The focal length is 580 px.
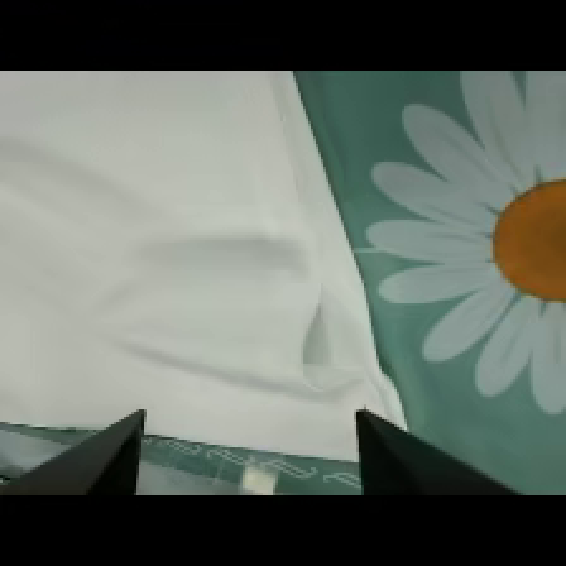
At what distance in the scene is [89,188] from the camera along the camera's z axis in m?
0.268

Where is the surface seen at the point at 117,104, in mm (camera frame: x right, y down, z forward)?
(-52, -85, 235)

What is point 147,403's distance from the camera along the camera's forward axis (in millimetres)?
343

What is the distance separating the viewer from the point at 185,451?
35.1 centimetres

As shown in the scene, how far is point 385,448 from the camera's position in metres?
0.168

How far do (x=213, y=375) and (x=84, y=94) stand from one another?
145mm

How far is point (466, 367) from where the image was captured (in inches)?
8.84

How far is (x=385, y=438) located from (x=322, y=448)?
0.409 ft

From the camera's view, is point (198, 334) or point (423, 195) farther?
point (198, 334)

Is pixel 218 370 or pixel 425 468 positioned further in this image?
pixel 218 370

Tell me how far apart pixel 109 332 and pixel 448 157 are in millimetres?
205

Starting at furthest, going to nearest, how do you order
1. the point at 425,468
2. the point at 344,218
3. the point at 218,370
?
1. the point at 218,370
2. the point at 344,218
3. the point at 425,468

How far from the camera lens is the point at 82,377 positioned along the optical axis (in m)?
0.363

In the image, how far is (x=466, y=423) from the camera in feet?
0.784

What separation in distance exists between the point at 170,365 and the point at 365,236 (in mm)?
141

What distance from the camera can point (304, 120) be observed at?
0.660 feet

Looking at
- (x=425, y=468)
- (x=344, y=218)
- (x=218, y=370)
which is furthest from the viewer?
(x=218, y=370)

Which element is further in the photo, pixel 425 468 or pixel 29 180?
pixel 29 180

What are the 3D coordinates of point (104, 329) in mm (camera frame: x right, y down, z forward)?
(-79, 9, 324)

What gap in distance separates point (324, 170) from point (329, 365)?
8.9 centimetres

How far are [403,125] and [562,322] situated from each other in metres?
0.086

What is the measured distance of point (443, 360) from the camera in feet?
0.747

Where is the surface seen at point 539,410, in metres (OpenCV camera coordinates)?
(0.111, 0.036, 0.220)
